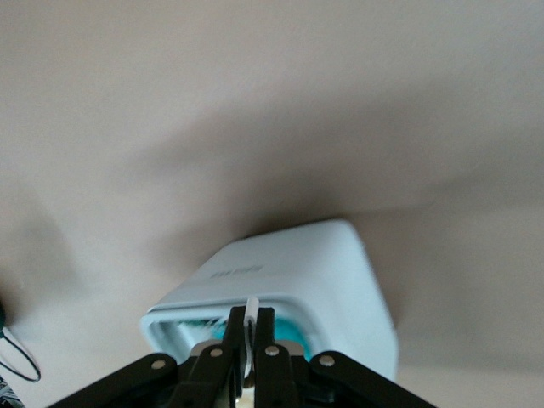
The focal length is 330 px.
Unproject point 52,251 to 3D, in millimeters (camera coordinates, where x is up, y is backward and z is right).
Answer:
(-73, -521, -355)

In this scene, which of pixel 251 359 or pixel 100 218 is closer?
pixel 251 359

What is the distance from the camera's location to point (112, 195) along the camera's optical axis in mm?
395

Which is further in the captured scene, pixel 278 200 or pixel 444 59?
pixel 278 200

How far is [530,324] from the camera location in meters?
0.242

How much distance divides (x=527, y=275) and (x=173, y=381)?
24.5 centimetres

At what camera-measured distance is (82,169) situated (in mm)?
401

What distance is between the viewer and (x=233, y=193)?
0.314 m

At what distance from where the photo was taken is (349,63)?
22.5 cm

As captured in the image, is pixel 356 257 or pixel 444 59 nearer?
pixel 444 59

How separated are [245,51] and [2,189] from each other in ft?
1.606

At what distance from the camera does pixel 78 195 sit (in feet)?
1.400

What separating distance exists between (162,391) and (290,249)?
0.482 feet

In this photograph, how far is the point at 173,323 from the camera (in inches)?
9.94

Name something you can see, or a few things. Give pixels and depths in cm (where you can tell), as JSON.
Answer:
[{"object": "band", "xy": [252, 309]}, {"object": "bin", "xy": [290, 271], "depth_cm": 20.1}]

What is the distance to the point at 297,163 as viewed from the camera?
0.272 m

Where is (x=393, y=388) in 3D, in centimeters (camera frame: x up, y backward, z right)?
(-5.3, -9.5, 3.5)

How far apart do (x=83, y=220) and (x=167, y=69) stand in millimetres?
268
